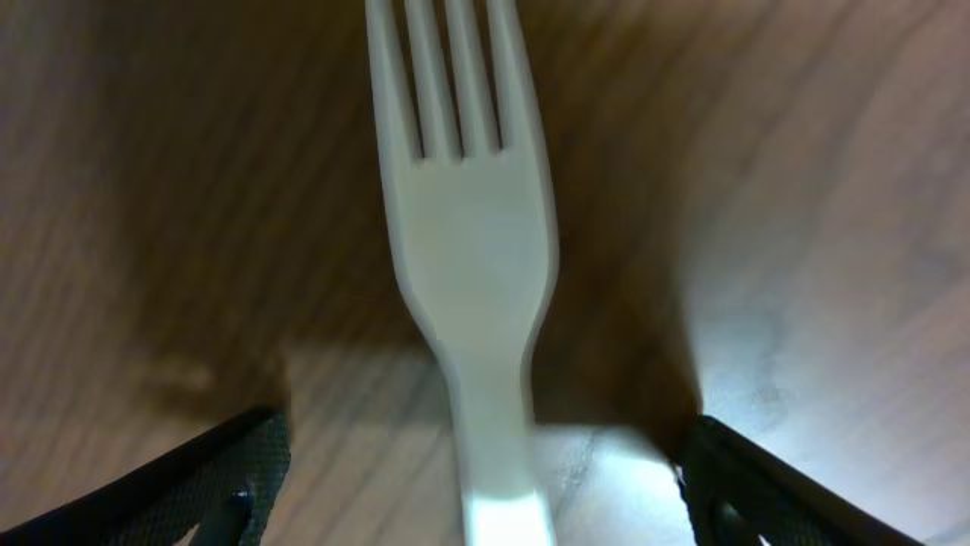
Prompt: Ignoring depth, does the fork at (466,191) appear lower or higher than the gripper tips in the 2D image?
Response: In the 2D image, the fork at (466,191) appears higher than the gripper tips.

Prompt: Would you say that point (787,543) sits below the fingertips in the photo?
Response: Yes.

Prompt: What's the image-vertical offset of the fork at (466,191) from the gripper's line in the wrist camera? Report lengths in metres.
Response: 0.049 metres up.

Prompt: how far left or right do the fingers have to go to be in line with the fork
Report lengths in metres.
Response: Looks like 0.002 metres left.

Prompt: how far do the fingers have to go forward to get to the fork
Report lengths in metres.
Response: About 0.007 metres.

